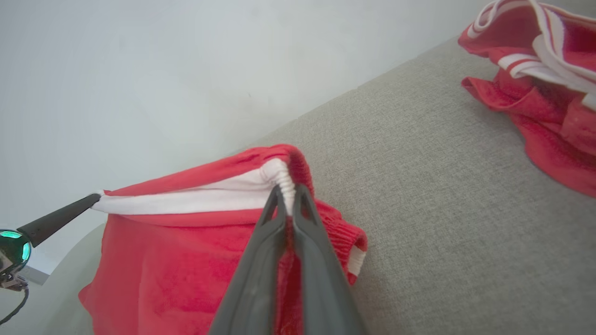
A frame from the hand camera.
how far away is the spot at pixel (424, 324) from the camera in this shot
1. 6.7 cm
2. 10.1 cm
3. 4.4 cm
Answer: 2
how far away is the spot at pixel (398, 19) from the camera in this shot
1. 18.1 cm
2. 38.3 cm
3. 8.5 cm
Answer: 2
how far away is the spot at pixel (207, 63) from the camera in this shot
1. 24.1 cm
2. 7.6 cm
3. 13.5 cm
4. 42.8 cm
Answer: 4
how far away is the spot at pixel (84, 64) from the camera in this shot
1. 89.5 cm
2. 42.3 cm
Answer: 2
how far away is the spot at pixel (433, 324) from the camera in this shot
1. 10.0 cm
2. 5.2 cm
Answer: 1
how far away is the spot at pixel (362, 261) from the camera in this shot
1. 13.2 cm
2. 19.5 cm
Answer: 1
